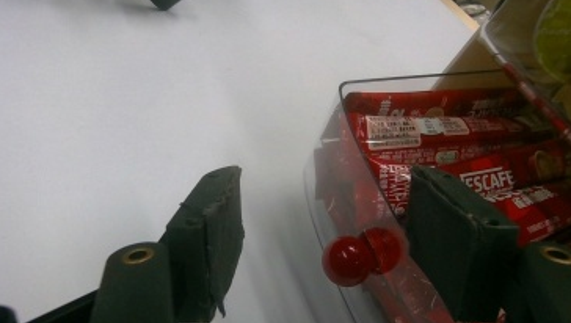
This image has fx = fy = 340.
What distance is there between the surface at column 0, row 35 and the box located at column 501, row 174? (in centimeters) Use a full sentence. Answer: Between the surface at column 0, row 35 and the box located at column 501, row 174, the distance is 27.3 centimeters.
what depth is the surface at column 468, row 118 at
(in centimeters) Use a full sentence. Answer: The depth of the surface at column 468, row 118 is 15.3 centimeters.
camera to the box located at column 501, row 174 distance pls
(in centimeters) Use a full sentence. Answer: The distance between the lens and the box located at column 501, row 174 is 13.9 centimeters.
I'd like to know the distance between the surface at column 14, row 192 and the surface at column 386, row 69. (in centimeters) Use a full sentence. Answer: distance from the surface at column 14, row 192 to the surface at column 386, row 69 is roughly 27.5 centimeters
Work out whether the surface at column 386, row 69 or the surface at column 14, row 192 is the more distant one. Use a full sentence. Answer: Of the surface at column 386, row 69 and the surface at column 14, row 192, the camera is farther from the surface at column 386, row 69.
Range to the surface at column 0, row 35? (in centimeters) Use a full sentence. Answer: The surface at column 0, row 35 has a depth from the camera of 20.0 centimeters.
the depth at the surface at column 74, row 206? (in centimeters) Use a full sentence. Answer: Along the camera's viewing axis, the surface at column 74, row 206 is 15.3 centimeters out.
